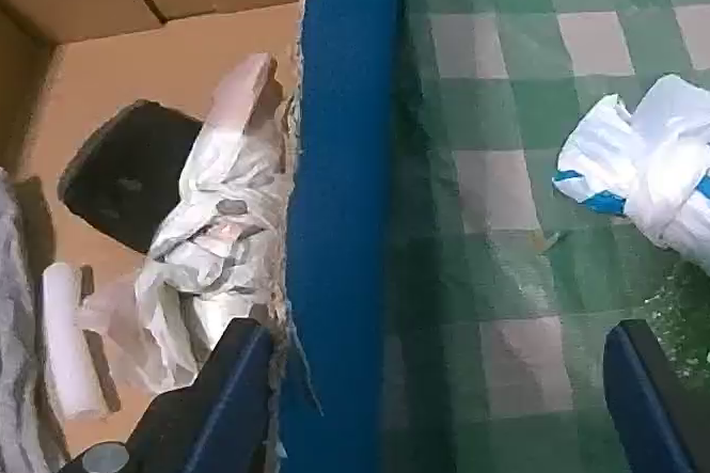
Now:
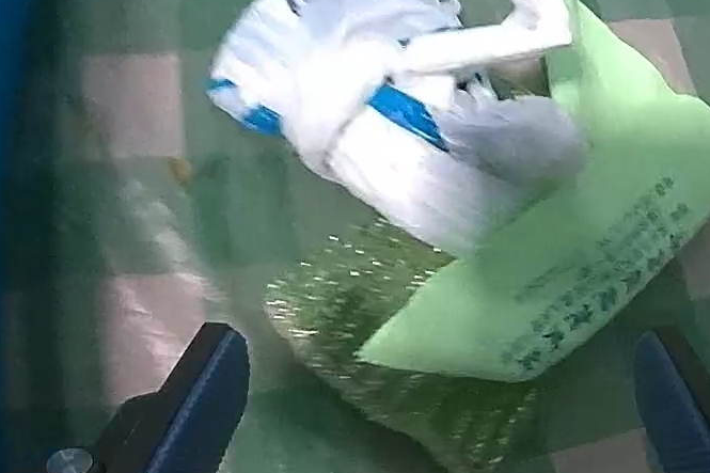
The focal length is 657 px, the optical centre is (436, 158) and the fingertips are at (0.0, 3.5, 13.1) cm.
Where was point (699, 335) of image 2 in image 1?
out of view
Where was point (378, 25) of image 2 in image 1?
[694, 132]
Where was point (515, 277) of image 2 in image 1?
out of view
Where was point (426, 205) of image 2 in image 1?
out of view
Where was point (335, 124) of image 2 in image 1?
[676, 204]
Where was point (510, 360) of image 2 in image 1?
out of view
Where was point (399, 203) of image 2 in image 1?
out of view
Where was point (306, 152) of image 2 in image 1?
[648, 225]
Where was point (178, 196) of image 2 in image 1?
[539, 260]
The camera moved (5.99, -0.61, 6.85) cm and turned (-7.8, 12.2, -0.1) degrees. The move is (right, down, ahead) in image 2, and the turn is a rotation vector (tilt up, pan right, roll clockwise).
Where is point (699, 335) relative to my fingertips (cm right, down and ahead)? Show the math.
Same point in image 1: out of view, so can't triangulate
Depth ≈ 19.8 cm
Right of the camera ≈ 8.6 cm
Down from the camera ≈ 5.8 cm
From the fingertips = (right, down, depth) - fingertips = (8.6, 5.8, 19.8) - (0.0, 3.5, 13.1) = (8.6, 2.3, 6.7) cm
Is that point where the fingertips would close? no
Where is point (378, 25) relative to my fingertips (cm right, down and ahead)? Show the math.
Same point in image 1: (694, 132)
Lens distortion: too large to triangulate
Depth ≈ 16.7 cm
Right of the camera = (x - centre x) · depth / focal length = (378 - 436) · 16.7 / 657 = -1.5 cm
Down from the camera = (y - centre y) · depth / focal length = (25 - 158) · 16.7 / 657 = -3.4 cm
From the fingertips = (right, down, depth) - fingertips = (-1.5, -3.4, 16.7) - (0.0, 3.5, 13.1) = (-1.5, -6.9, 3.6) cm
Is that point where the fingertips would close? no
